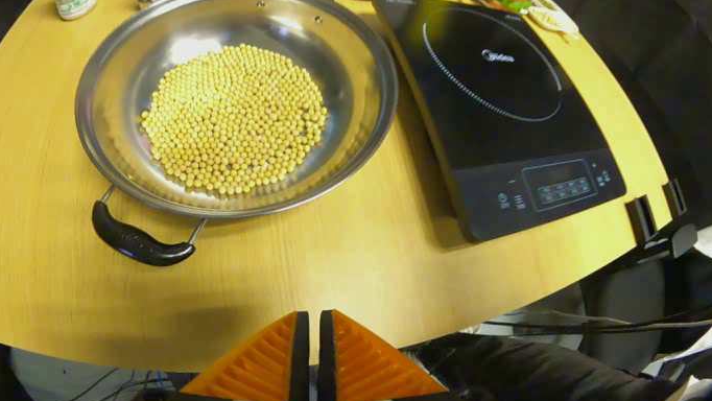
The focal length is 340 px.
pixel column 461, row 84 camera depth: 12.5 inches
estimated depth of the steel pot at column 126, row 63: 9.7 inches
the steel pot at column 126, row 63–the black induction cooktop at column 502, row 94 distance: 15.4 inches
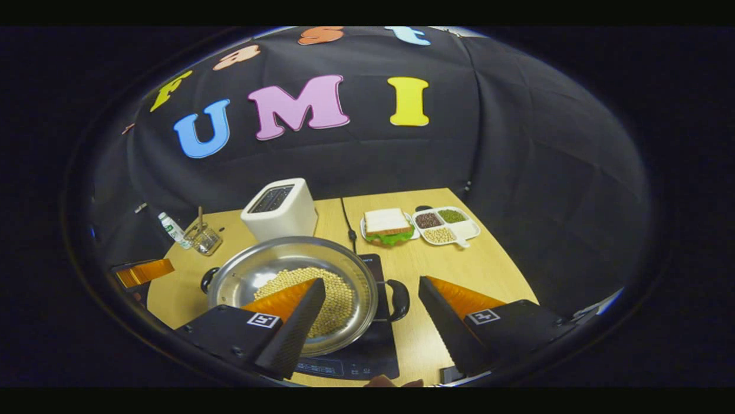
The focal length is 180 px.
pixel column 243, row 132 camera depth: 17.1 inches
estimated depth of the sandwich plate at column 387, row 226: 15.1 inches
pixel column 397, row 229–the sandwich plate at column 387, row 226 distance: 0.9 inches
